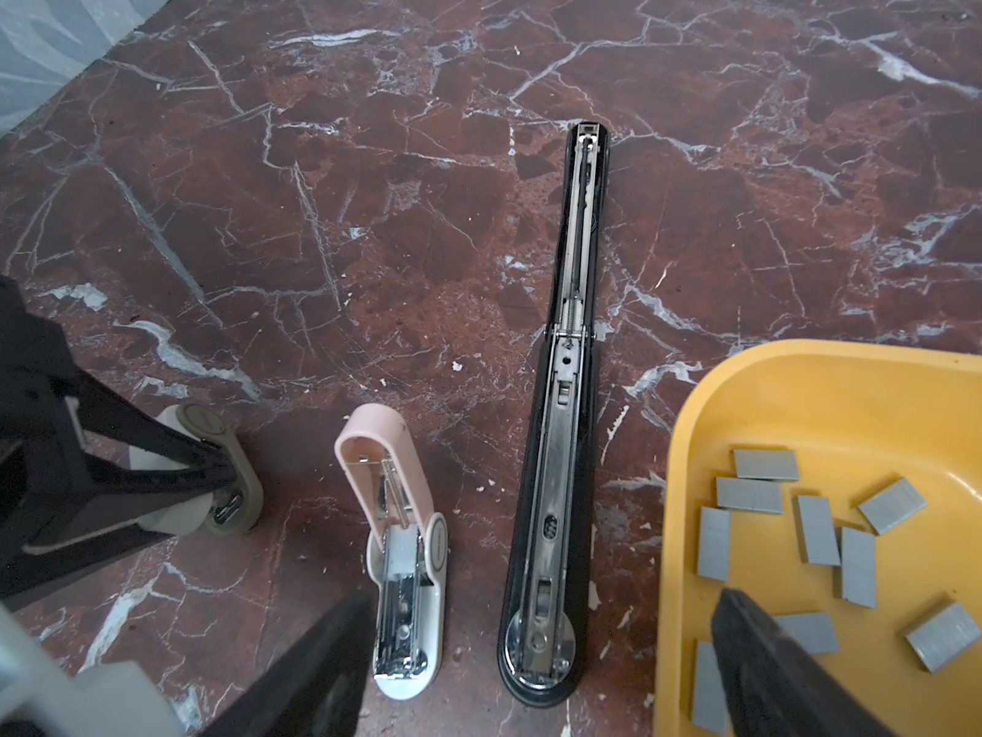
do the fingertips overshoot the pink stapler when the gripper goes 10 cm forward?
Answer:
Yes.
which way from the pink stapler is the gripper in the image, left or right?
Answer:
right
